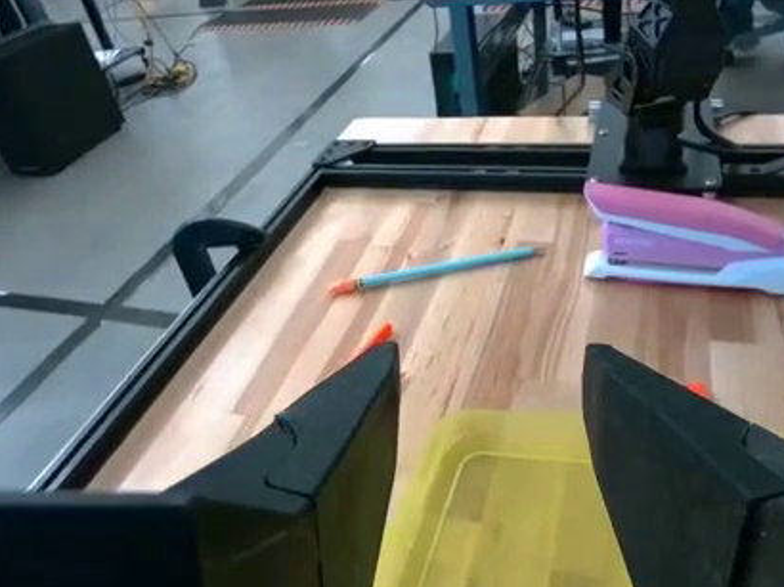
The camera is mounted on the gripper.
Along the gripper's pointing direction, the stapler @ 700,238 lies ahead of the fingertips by 14.0 inches.
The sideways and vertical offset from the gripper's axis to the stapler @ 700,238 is 7.2 inches right and 3.3 inches down.
